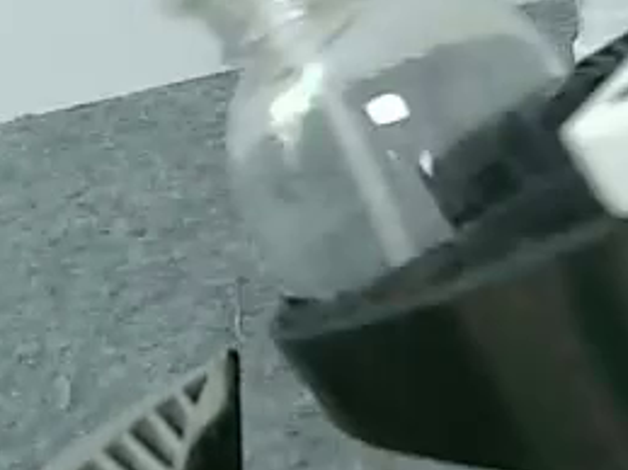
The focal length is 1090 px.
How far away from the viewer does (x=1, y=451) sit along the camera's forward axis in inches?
12.20

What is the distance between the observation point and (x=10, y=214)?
15.38 inches

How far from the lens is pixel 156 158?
1.330 feet

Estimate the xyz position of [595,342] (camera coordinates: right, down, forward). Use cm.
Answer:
(2.0, 0.8, 7.7)

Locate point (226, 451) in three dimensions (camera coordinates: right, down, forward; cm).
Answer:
(-0.9, 2.3, 11.6)

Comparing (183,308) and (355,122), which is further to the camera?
(183,308)

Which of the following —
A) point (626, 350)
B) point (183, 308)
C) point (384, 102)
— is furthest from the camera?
point (183, 308)

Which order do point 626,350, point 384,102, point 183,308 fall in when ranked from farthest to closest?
point 183,308 → point 384,102 → point 626,350

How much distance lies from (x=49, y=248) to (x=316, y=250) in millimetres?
261

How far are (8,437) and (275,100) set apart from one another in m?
0.215

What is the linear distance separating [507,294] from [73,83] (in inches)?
16.72

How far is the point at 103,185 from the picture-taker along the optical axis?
397 mm

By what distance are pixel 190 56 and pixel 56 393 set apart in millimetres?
210

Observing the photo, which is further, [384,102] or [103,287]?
[103,287]

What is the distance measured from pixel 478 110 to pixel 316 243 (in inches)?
0.95

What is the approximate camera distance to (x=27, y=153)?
419mm

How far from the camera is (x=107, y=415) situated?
314 millimetres

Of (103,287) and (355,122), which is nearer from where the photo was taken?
(355,122)

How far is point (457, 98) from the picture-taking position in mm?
123

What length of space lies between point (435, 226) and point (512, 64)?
23mm

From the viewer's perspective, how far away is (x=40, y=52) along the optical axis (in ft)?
1.547

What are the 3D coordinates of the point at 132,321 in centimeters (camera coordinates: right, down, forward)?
(-5.6, 2.7, 34.2)

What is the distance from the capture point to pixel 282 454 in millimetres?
297
